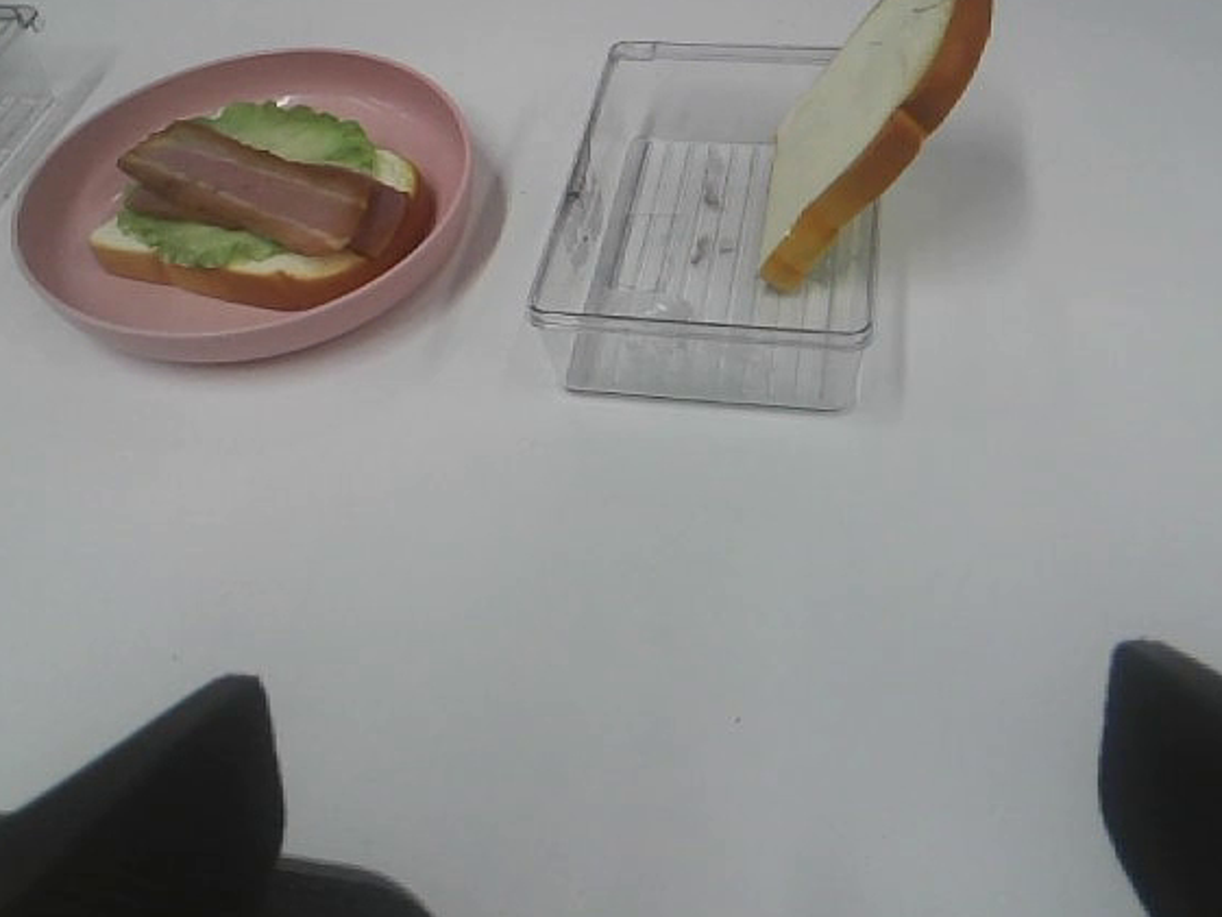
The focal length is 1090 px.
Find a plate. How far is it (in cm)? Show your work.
Location: (153, 321)
Opposite edges: (27, 274), (470, 141)
Apparent size = √((470 - 27)² + (274 - 141)²) = 463 px
Physical size ≈ 19.7 cm
Depth = focal length × physical size / apparent size = 1090 × 19.7 / 463 = 46.4 cm
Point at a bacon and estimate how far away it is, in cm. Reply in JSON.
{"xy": [316, 208], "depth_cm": 47.0}
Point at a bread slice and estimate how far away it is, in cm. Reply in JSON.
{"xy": [850, 136], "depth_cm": 43.5}
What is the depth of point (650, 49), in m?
0.52
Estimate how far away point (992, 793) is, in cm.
33.7
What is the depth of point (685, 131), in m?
0.55
